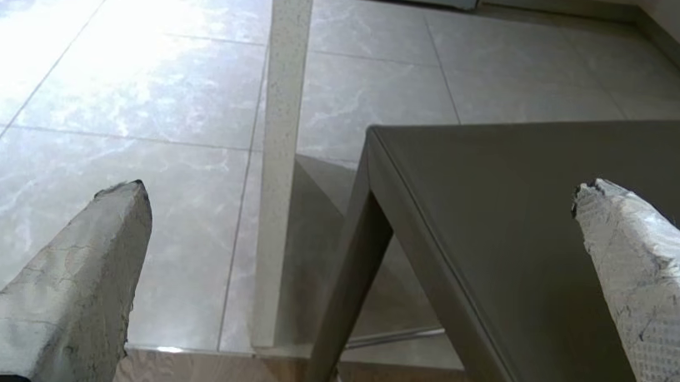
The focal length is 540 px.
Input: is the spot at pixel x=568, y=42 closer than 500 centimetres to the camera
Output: Yes
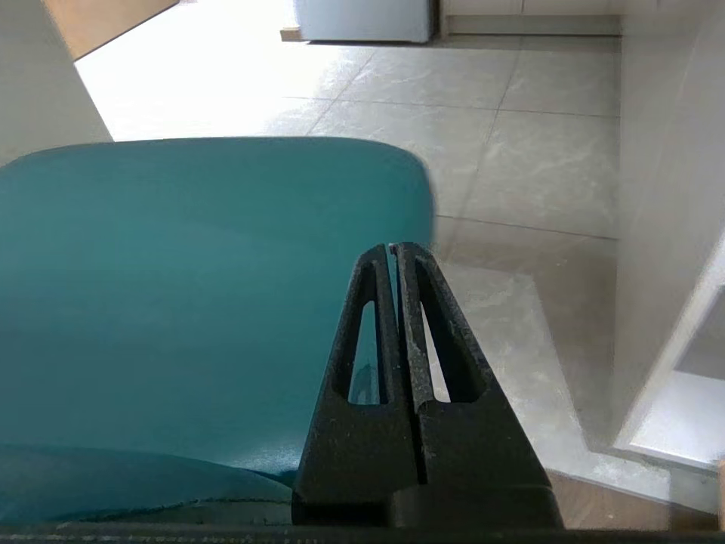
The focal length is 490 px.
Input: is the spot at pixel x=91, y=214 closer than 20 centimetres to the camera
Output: No
